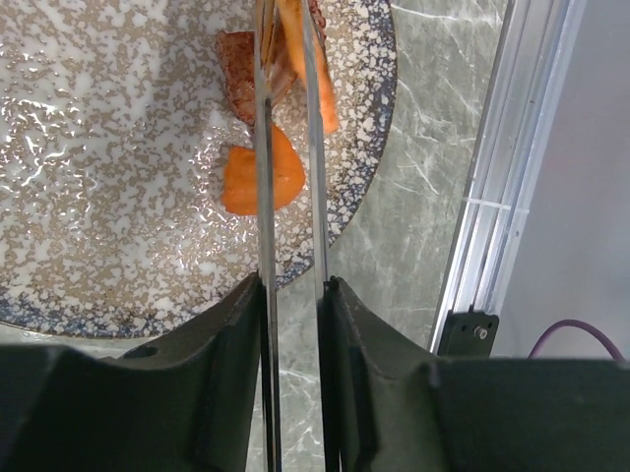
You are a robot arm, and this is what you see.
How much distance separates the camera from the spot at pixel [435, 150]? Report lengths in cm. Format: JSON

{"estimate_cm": 30.3}

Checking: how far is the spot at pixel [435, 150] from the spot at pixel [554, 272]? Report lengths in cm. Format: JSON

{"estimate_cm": 24.9}

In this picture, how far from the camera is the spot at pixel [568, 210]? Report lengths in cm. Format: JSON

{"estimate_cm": 41.8}

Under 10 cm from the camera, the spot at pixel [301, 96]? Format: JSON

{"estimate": false}

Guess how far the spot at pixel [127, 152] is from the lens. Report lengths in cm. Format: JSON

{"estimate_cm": 19.3}

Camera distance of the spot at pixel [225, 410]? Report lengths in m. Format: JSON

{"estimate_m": 0.090}

